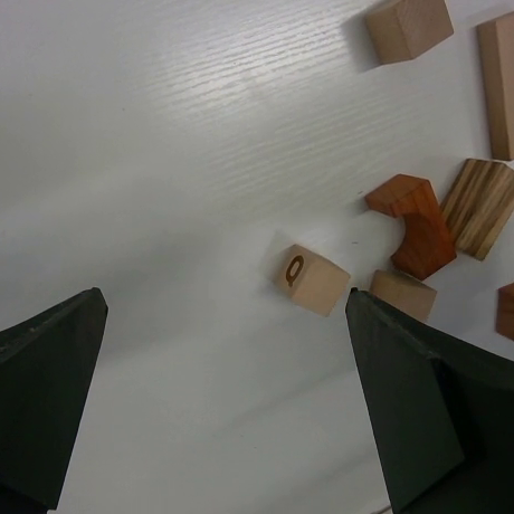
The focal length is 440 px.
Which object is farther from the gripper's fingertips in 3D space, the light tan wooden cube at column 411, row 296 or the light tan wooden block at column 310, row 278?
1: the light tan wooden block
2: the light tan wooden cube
2
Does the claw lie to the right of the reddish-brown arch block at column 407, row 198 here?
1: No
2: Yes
1
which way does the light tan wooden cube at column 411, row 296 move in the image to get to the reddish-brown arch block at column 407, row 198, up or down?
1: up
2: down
1
